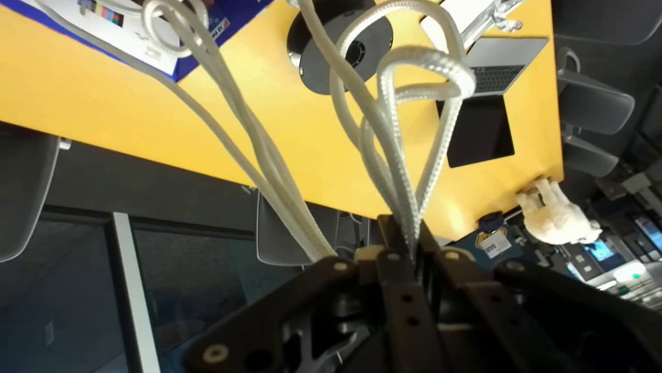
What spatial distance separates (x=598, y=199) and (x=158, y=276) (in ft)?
17.626

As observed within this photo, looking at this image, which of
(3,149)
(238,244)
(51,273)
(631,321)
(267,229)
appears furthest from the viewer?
(238,244)

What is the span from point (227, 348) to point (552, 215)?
7.099 feet

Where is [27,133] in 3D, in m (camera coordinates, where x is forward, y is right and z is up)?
(0.663, -0.532, 0.095)

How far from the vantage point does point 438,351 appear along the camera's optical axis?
7.7 centimetres

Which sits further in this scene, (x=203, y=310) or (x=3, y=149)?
(x=203, y=310)

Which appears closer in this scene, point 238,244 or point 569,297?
point 569,297

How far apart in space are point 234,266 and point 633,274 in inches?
193.46

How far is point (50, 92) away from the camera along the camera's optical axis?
606 mm

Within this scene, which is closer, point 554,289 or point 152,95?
point 554,289

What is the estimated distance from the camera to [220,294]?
2.832 meters

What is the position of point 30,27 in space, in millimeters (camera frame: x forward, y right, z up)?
(519, -412, 220)

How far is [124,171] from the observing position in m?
2.016

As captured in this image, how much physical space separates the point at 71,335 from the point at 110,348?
36.5 cm

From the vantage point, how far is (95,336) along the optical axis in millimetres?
2091

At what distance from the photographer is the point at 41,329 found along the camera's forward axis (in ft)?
7.589

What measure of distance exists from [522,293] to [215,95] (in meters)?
0.705

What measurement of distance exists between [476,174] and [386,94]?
1582 millimetres

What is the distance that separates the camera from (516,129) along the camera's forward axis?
1395 mm

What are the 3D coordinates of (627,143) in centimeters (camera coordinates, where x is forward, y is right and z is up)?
(431.4, 334.7, 50.3)

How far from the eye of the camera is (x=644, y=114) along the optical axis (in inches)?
155.41

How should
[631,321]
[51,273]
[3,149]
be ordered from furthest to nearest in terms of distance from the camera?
[51,273]
[3,149]
[631,321]

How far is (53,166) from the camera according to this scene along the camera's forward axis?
0.679 meters
